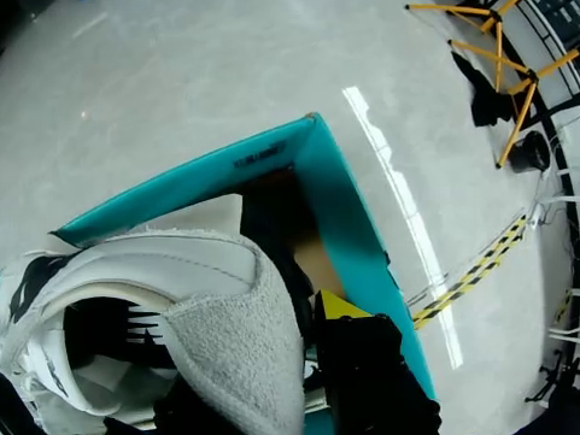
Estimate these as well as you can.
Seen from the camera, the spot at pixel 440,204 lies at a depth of 1.16 metres.
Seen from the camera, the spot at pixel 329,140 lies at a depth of 0.16 metres.
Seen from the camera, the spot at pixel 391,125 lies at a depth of 1.15 metres.
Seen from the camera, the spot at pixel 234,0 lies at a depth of 1.11 metres.
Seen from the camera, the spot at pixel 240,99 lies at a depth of 1.08 metres.
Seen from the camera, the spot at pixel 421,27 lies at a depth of 1.22 metres.
